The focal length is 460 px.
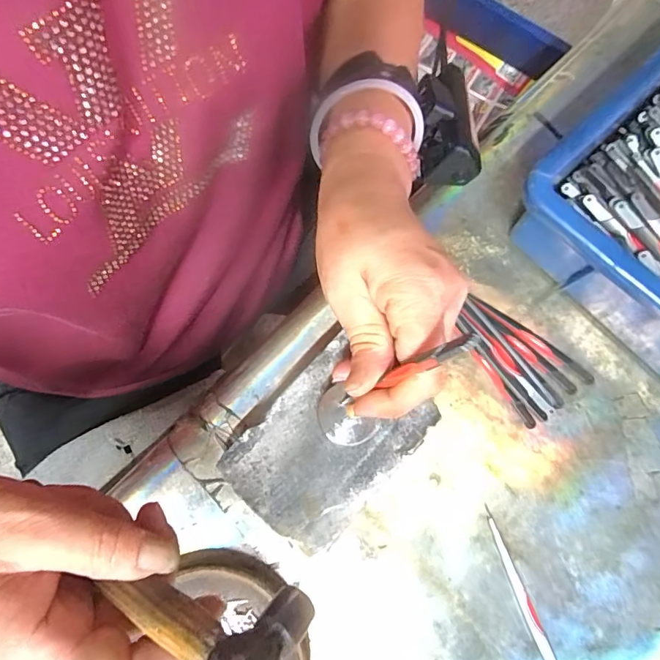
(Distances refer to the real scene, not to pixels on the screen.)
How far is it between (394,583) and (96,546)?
0.619 feet

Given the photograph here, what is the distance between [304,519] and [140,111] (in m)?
0.224

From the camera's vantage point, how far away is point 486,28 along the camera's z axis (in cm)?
68.9

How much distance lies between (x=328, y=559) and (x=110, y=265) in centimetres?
21.7

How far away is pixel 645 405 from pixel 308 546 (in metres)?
0.240

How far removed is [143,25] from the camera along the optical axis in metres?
0.194

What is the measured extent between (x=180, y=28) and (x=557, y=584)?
1.192ft

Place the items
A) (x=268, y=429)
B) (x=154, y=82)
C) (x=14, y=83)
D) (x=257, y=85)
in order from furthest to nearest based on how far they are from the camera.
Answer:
(x=268, y=429) > (x=257, y=85) > (x=154, y=82) > (x=14, y=83)

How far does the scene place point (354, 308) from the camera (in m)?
0.221

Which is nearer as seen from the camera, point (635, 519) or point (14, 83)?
point (14, 83)

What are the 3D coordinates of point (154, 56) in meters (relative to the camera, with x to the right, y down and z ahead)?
(-0.076, -0.118, 0.203)

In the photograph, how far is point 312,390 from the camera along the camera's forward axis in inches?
10.75

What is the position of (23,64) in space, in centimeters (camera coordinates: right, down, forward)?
(-11.1, -9.5, 16.7)

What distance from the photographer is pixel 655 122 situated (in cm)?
31.3

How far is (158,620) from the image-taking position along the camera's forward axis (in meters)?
0.167

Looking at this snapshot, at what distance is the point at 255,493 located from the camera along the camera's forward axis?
25.7 centimetres

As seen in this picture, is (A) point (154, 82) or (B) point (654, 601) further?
(B) point (654, 601)

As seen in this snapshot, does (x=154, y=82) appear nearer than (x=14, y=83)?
No

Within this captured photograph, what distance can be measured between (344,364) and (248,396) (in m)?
0.086

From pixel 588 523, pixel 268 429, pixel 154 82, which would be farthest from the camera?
pixel 588 523

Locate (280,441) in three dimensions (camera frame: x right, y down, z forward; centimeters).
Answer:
(-2.9, 6.6, 26.5)

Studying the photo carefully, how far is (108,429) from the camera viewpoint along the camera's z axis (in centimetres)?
36.4

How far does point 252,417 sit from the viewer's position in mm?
305
